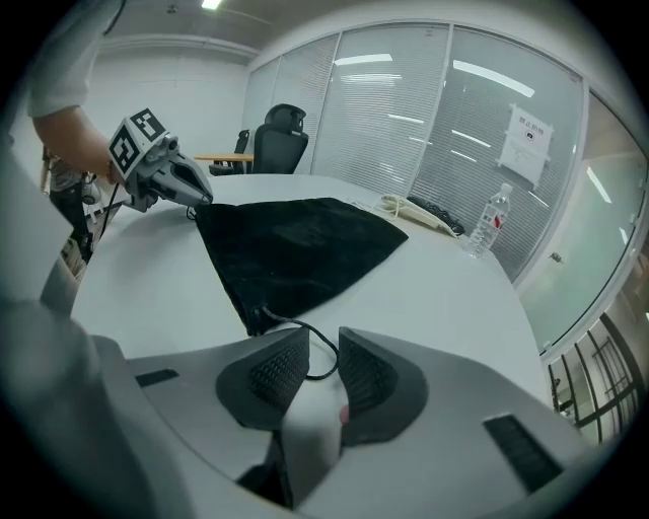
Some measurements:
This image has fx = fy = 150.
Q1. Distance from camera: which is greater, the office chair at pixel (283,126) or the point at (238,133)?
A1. The point at (238,133).

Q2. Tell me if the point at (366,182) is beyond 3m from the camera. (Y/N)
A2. N.

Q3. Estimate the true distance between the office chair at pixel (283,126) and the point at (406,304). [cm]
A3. Approx. 107.6cm.

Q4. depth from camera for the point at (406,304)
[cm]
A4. Approx. 15.8cm.

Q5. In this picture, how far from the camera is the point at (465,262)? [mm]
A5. Approx. 305mm.

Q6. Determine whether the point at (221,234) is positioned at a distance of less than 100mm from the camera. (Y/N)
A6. N.

